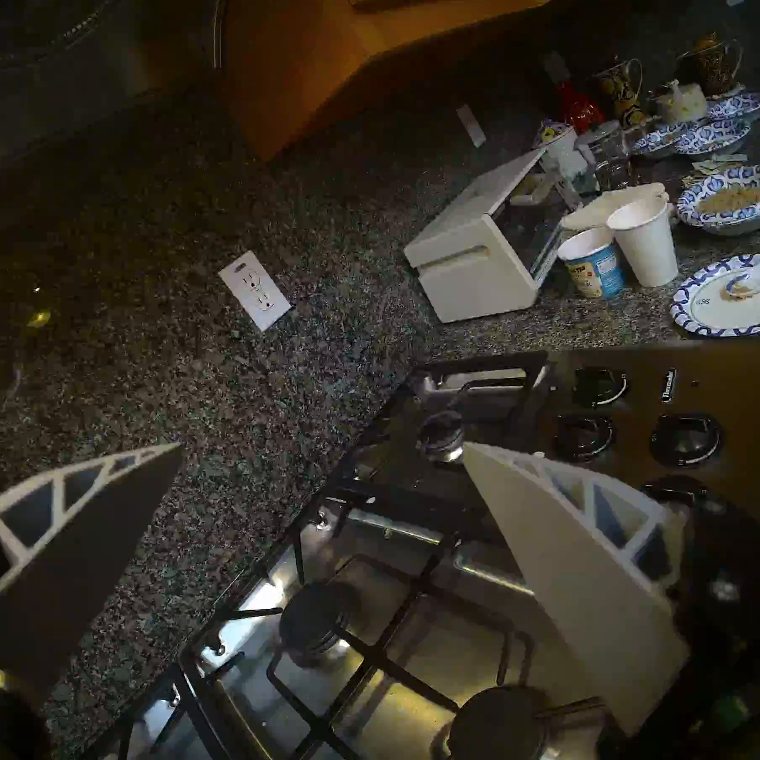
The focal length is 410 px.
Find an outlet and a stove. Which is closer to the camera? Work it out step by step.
Outlet: pixel (245, 278), depth ≈ 62.8 cm
Stove: pixel (391, 631), depth ≈ 34.2 cm
Compare the depths: 34.2 < 62.8
Closer: stove
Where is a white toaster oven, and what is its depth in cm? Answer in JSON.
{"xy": [484, 257], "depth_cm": 69.4}
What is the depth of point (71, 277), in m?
0.492
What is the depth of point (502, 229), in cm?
66.7
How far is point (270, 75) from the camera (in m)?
0.548
